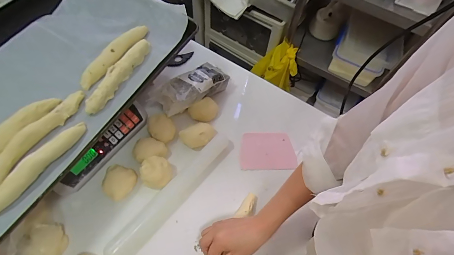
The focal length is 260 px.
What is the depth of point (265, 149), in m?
0.598
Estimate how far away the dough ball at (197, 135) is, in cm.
58.4
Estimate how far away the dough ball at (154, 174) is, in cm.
53.5
